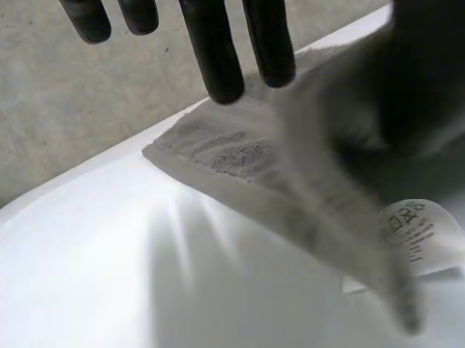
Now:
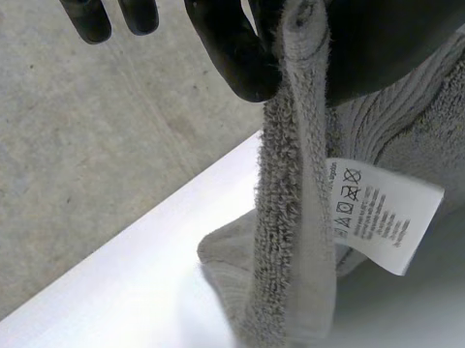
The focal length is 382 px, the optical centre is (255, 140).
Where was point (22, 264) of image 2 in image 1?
[120, 105]
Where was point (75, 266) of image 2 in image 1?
[167, 118]
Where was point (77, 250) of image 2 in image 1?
[171, 103]
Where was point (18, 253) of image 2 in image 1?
[117, 94]
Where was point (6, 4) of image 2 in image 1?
out of view
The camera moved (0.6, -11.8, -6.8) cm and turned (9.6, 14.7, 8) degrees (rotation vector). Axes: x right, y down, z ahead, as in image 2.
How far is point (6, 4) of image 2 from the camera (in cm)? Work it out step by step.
In image 1: out of view, so can't triangulate
Depth ≈ 59.5 cm
